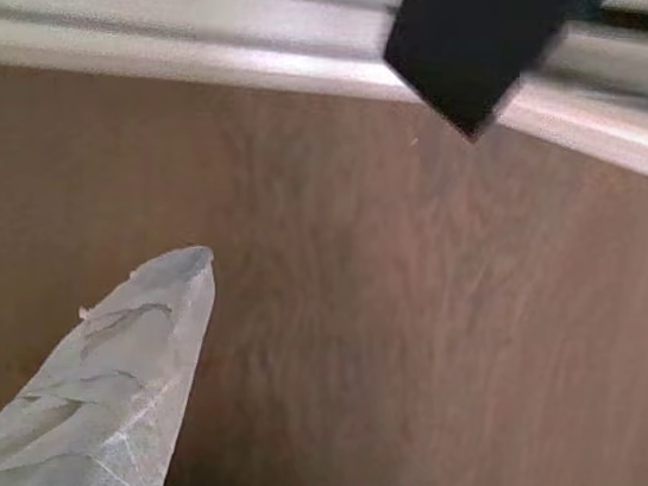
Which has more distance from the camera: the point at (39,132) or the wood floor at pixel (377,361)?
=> The wood floor at pixel (377,361).
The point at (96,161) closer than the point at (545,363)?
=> Yes.
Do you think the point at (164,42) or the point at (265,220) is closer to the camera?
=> The point at (164,42).
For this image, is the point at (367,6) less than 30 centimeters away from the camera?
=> No.
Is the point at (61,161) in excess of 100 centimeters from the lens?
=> No.
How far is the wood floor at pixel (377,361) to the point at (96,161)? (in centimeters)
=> 37.9 centimeters.
